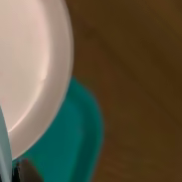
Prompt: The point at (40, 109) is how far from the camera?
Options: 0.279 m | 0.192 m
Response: 0.279 m

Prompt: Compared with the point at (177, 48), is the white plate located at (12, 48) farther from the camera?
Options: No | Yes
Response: No

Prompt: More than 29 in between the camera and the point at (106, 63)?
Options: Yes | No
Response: No

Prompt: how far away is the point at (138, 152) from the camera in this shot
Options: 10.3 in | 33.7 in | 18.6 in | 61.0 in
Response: 18.6 in

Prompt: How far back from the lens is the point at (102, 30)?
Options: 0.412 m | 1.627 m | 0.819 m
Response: 0.412 m

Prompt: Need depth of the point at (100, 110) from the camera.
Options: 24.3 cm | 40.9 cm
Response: 40.9 cm

